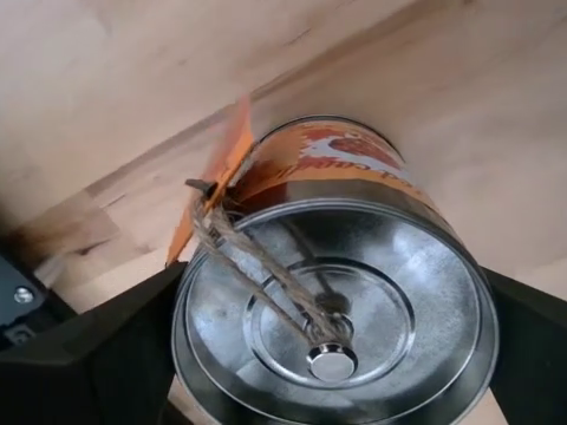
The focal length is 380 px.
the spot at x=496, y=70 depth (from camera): 0.143 m
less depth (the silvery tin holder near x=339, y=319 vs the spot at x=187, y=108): the silvery tin holder near x=339, y=319
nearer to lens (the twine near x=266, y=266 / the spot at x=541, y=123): the twine near x=266, y=266
